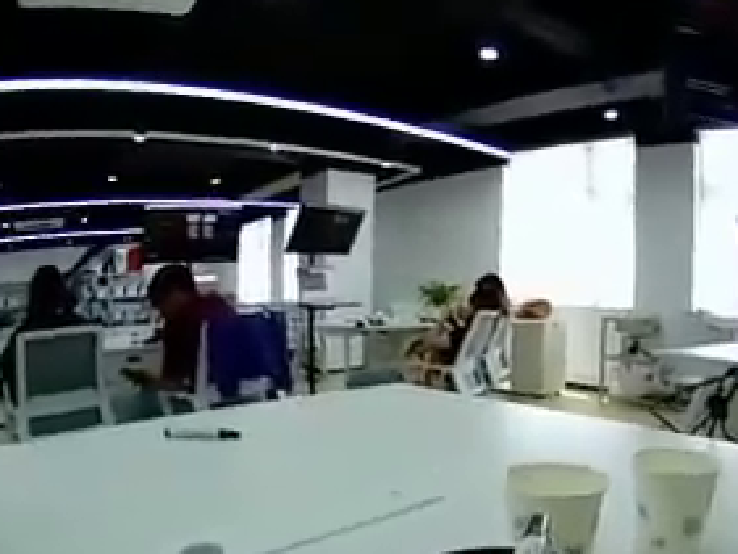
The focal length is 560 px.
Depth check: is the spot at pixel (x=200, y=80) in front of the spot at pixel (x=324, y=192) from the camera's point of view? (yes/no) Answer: Yes.
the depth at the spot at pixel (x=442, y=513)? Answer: 0.48 m.
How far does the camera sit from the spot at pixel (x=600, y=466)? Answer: 0.60 m.
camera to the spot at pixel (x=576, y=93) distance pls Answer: 4.46 m.
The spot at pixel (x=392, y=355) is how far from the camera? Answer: 4.27 m.
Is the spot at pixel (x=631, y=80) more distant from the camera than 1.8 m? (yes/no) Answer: Yes.
